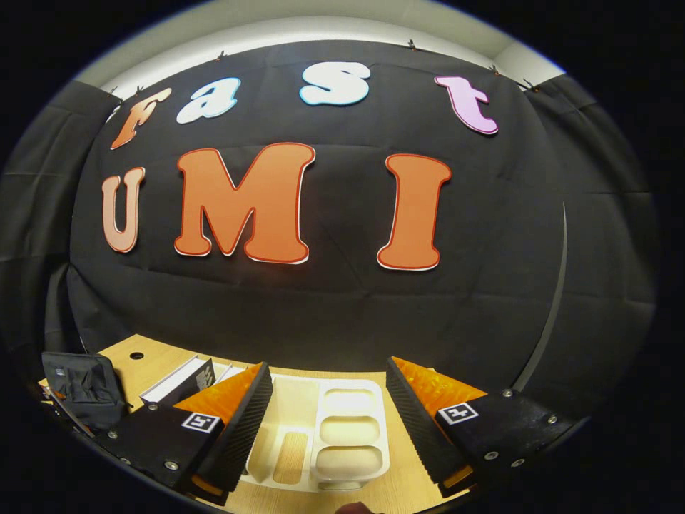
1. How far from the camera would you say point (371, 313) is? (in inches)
Close to 21.8 in.
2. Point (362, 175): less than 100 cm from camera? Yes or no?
Yes
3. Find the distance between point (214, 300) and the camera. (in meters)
Around 0.535 m.
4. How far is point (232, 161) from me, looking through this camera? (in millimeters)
Depth: 460 mm.
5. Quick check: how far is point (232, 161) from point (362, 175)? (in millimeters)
I get 312 mm.
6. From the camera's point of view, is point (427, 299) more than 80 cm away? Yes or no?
No
